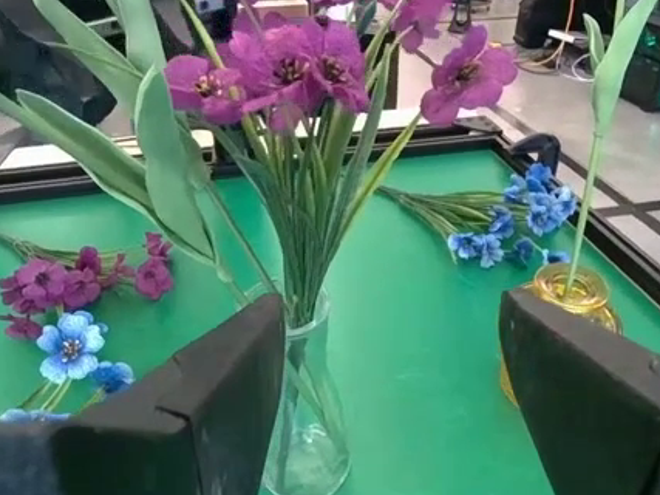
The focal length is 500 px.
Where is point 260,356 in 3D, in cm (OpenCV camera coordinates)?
(-1.2, 1.8, 8.4)

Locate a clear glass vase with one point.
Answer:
[302, 419]

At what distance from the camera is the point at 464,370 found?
39.1 cm

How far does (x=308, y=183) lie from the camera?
0.678ft

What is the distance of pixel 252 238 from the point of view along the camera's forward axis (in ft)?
1.796

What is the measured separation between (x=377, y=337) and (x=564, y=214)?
0.787ft

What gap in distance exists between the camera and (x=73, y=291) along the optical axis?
1.407ft

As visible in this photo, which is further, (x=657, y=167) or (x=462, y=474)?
(x=657, y=167)

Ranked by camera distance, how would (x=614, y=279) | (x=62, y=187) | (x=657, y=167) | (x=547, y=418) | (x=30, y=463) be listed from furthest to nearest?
(x=657, y=167), (x=62, y=187), (x=614, y=279), (x=547, y=418), (x=30, y=463)

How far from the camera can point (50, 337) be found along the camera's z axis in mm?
289

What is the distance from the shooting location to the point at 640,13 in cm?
30.2

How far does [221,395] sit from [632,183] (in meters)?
2.592

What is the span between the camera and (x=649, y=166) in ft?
7.755

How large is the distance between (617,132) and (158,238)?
2.879 m

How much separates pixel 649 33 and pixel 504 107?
0.910 meters

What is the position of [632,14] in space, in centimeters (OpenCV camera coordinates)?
(19.1, -14.6, 30.5)

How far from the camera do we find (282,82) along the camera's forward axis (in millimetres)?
173

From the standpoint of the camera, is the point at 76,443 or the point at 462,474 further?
the point at 462,474
